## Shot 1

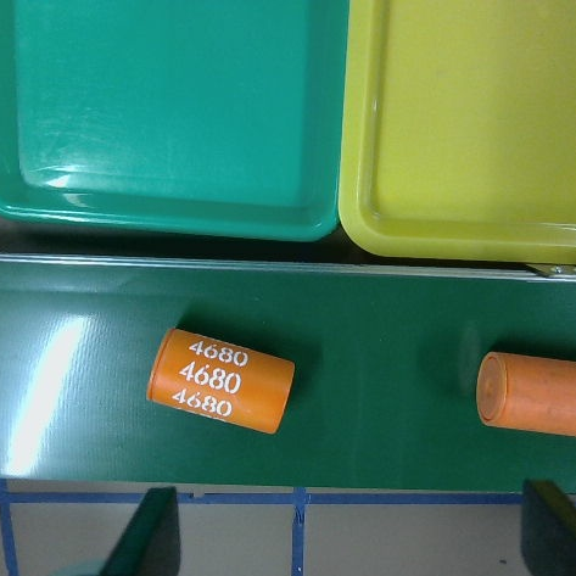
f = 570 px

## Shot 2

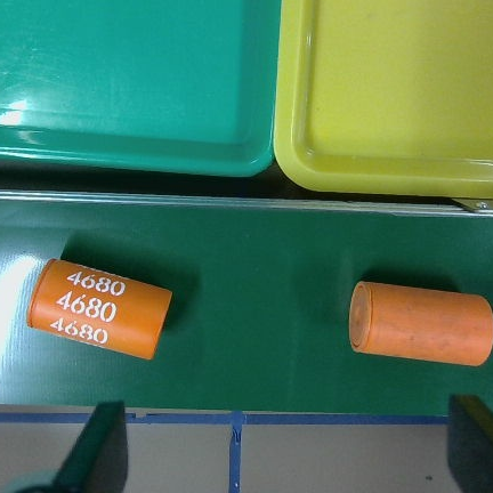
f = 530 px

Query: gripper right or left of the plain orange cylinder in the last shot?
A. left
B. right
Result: A. left
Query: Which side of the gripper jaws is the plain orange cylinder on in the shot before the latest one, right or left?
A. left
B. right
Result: B. right
